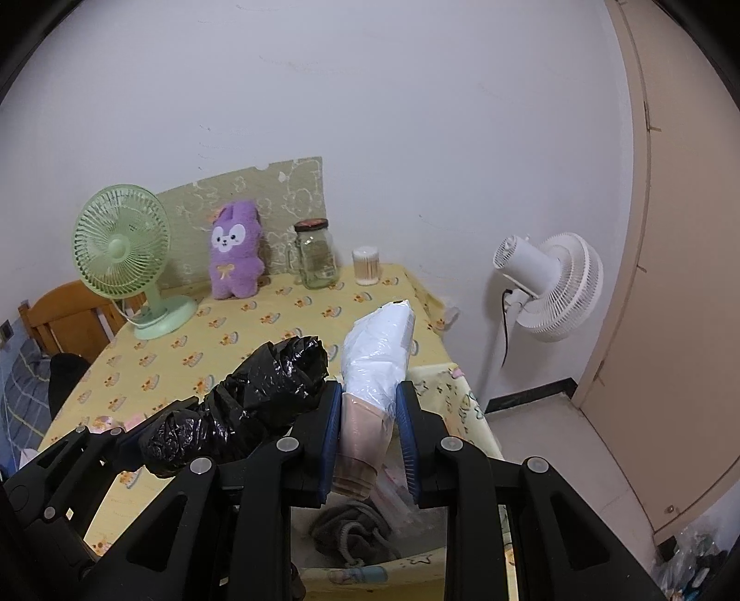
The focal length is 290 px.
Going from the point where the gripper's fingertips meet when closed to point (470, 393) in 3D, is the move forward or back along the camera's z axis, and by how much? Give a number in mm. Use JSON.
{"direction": "forward", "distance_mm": 69}

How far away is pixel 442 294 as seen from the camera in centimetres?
79.0

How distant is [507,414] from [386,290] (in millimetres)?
941

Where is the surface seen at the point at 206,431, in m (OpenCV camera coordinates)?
(-0.069, 0.048, 0.101)

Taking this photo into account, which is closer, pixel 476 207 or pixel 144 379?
pixel 144 379

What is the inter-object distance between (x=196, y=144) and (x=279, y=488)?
75.2 centimetres

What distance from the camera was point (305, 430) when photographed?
0.087m

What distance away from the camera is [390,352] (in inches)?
5.21

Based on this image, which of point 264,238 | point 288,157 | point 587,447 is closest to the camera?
point 288,157

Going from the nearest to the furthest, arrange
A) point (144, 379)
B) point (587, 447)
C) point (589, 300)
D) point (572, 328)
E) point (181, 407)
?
point (181, 407) < point (144, 379) < point (589, 300) < point (572, 328) < point (587, 447)

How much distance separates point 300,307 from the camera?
542mm

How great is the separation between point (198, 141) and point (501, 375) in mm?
1238

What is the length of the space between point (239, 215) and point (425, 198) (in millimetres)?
444

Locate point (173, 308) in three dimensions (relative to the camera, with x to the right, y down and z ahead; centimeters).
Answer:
(-44.6, -2.4, 54.3)

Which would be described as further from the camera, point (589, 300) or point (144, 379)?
point (589, 300)

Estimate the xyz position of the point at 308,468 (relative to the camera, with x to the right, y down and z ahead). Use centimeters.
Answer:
(-1.7, 4.3, 7.3)

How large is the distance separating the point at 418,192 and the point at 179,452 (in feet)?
2.261

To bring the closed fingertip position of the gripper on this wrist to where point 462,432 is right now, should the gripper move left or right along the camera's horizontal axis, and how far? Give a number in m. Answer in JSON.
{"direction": "right", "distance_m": 0.070}

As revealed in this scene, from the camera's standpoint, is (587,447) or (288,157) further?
(587,447)

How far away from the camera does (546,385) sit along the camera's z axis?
3.581 ft

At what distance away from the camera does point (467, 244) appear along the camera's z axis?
0.720m

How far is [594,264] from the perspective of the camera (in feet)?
1.587

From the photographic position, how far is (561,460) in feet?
2.873

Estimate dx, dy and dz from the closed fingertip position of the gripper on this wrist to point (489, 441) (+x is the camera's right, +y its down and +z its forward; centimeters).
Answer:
(7.8, 4.4, 3.2)

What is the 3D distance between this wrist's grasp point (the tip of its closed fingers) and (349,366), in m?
0.017

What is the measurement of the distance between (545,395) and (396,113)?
4.228 ft

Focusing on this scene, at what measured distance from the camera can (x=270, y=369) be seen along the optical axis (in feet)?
0.380
